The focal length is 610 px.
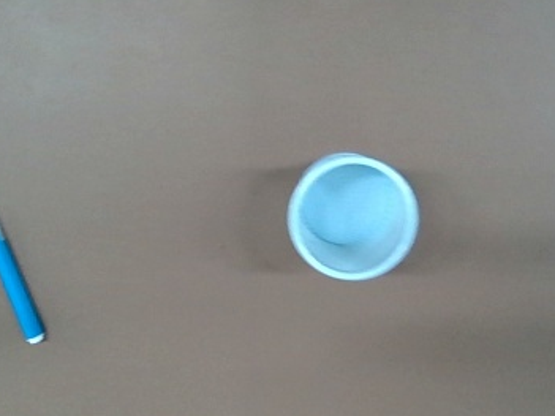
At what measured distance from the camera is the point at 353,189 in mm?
525

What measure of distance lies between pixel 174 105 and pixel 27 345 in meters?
0.263

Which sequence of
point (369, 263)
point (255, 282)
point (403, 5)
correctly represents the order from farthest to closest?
1. point (255, 282)
2. point (403, 5)
3. point (369, 263)

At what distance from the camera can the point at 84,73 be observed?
52.5 cm

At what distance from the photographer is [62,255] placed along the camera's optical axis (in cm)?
55.1

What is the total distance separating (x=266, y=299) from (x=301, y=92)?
184 mm

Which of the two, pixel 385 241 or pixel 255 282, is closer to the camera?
pixel 385 241

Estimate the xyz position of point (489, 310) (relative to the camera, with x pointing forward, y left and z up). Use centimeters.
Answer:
(54.6, -19.2, -9.3)

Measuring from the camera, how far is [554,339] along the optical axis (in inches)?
21.57

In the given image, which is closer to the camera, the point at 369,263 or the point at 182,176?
the point at 369,263

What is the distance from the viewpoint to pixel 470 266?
1.772 feet

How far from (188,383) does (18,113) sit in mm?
284

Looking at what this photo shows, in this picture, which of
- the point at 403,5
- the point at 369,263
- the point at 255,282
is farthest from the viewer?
the point at 255,282

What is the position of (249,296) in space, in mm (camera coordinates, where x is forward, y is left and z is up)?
(551, 26, -81)

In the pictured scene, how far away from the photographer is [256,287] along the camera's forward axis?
549 mm

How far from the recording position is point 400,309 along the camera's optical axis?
0.548 metres

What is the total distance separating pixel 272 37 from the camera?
51.6cm

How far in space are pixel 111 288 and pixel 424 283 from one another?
283 mm

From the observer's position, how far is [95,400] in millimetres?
572

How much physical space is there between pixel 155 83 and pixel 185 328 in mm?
218

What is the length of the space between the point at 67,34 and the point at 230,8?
137 millimetres

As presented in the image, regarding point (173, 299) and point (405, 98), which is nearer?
point (405, 98)

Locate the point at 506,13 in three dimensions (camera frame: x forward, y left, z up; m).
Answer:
(0.507, -0.187, 0.157)
